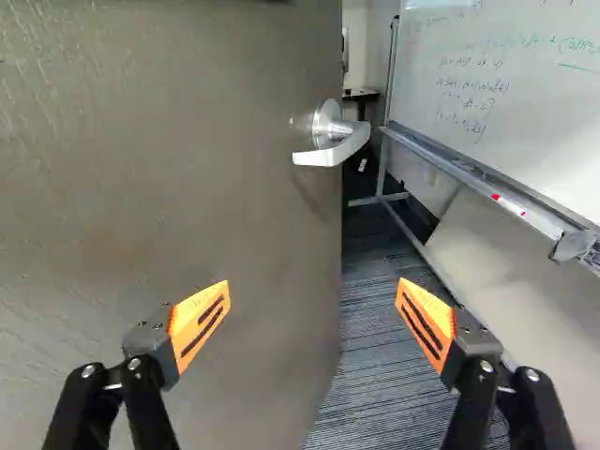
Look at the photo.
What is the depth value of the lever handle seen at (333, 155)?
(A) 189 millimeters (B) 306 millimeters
B
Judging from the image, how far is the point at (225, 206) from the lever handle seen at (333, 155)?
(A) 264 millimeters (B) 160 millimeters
B
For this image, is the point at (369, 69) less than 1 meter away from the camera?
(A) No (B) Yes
A
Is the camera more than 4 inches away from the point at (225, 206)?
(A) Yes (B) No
A
